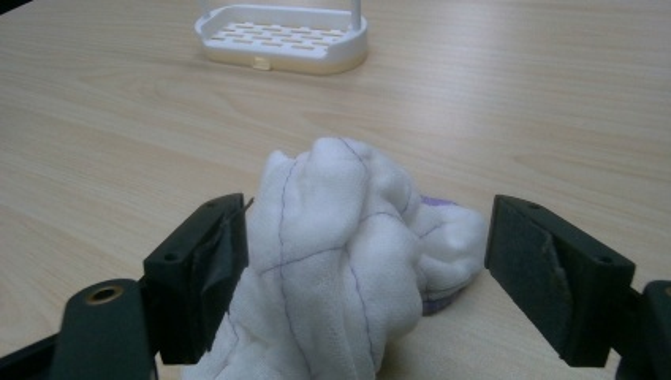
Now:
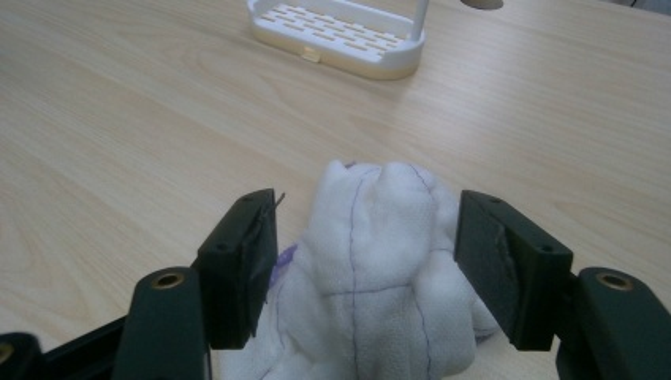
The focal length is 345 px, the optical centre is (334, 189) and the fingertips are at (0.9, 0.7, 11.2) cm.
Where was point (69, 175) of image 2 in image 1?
[36, 216]
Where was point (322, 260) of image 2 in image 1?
[255, 242]
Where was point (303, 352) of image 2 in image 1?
[258, 340]
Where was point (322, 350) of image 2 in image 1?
[268, 332]
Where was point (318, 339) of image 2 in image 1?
[264, 322]
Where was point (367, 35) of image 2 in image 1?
[314, 35]
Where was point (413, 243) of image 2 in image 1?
[341, 208]
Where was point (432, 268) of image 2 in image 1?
[369, 232]
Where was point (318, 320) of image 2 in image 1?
[260, 302]
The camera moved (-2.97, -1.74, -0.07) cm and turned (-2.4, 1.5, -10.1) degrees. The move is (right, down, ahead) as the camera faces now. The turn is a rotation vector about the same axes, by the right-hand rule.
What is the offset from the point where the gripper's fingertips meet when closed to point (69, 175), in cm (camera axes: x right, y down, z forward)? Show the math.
Match in image 1: (36, 216)
Lens distortion: small
Without the rotation = (36, 216) rotated by (2.4, -1.5, 10.1) degrees = (21, 147)
Disparity in x = 21 − 69 = -48 px
Pixels from centre = 21 − 334 = -313 px
Depth = (focal length × move right − pixels from centre × move ahead) / disparity = (345 × (-2.97) − (-313) × (-0.07)) / (-48) = (-1024.65 − 21.91) / (-48) = -1046.56 / (-48) = 21.8 cm
Right of the camera = (x − centre x) × depth / focal length = (69 − 334) × 21.8 / 345 = -16.7 cm
Down from the camera = (y − centre y) × depth / focal length = (175 − 189) × 21.8 / 345 = -0.9 cm
From the fingertips = (right, down, depth) − fingertips = (-16.7, -0.9, 21.8) − (0.9, 0.7, 11.2) = (-17.6, -1.6, 10.6) cm
Is that point where the fingertips would close? no
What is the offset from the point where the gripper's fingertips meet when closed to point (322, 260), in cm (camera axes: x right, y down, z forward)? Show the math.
Match in image 1: (255, 242)
Lens distortion: small
Without the rotation = (255, 242) rotated by (2.4, -1.5, 10.1) degrees = (239, 212)
Disparity in x = 239 − 322 = -83 px
Pixels from centre = 239 − 334 = -95 px
Depth = (focal length × move right − pixels from centre × move ahead) / disparity = (345 × (-2.97) − (-95) × (-0.07)) / (-83) = (-1024.65 − 6.65) / (-83) = -1031.3 / (-83) = 12.4 cm
Right of the camera = (x − centre x) × depth / focal length = (322 − 334) × 12.4 / 345 = -0.4 cm
Down from the camera = (y − centre y) × depth / focal length = (260 − 189) × 12.4 / 345 = 2.6 cm
From the fingertips = (right, down, depth) − fingertips = (-0.4, 2.6, 12.4) − (0.9, 0.7, 11.2) = (-1.3, 1.9, 1.2) cm
Is that point where the fingertips would close? no
